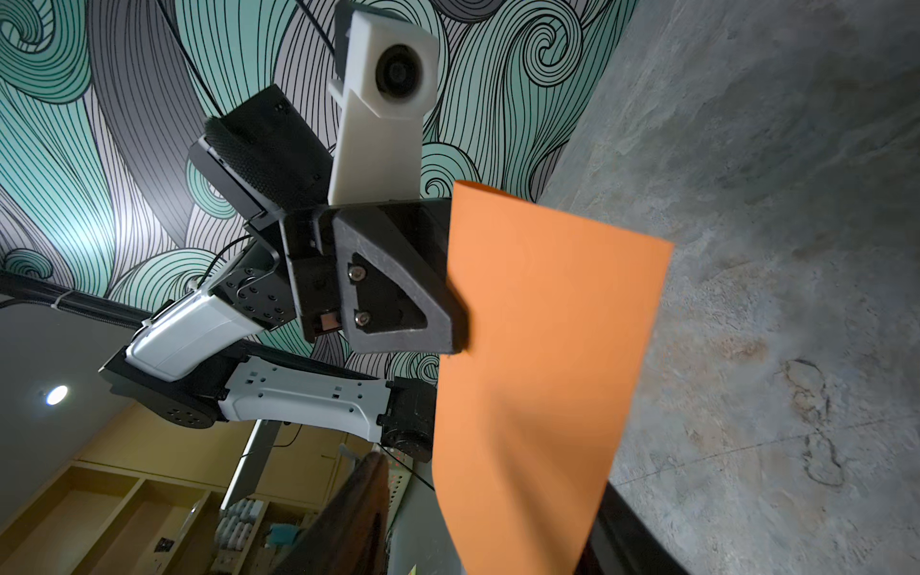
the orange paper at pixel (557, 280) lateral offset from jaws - right by 1.8 cm
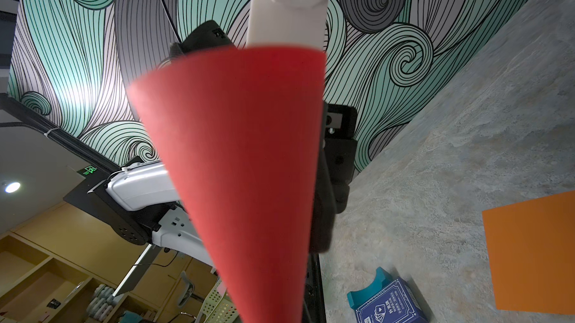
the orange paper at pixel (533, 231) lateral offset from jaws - right by 26.2 cm
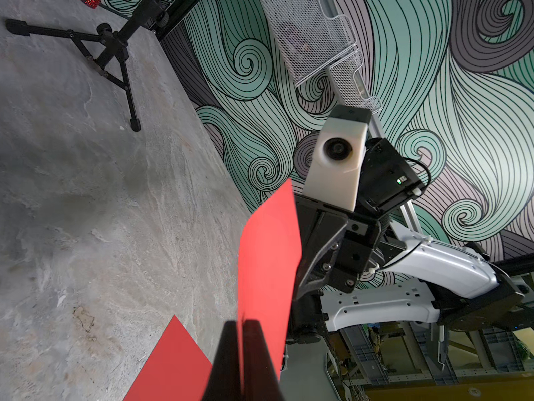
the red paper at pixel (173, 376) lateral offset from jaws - left by 9.3 cm
